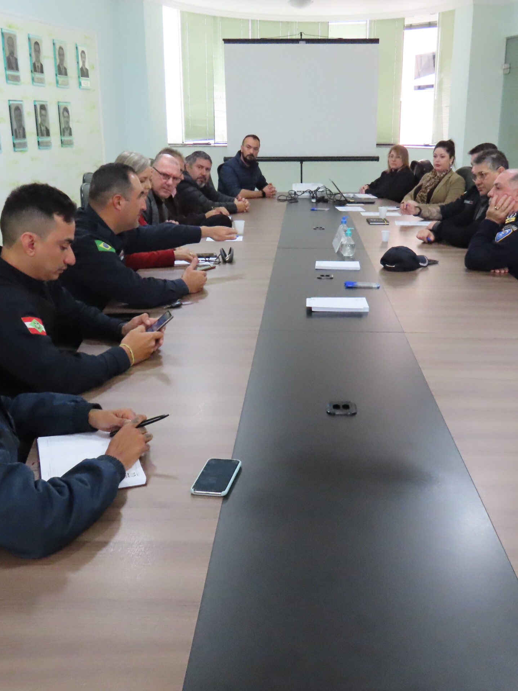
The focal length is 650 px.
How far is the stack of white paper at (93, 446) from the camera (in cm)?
138.9
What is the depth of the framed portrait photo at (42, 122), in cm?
541.4
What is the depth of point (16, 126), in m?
4.984
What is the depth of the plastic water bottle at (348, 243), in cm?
336.9
